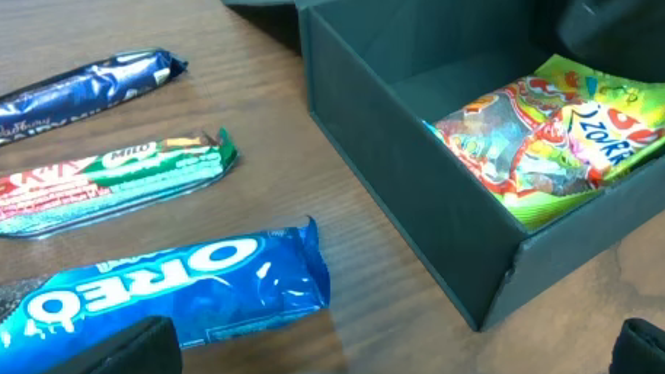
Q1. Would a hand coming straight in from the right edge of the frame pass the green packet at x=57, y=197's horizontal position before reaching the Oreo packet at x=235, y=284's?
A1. no

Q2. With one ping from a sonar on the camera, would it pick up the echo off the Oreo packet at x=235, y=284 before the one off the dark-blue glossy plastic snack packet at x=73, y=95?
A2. yes

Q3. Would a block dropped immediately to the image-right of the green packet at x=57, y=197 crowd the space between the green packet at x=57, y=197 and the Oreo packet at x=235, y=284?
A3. yes

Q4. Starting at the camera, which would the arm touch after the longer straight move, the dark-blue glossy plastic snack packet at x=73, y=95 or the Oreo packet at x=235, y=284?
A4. the dark-blue glossy plastic snack packet

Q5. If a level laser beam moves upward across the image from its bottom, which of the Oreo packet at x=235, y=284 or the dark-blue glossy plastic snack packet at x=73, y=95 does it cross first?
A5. the Oreo packet

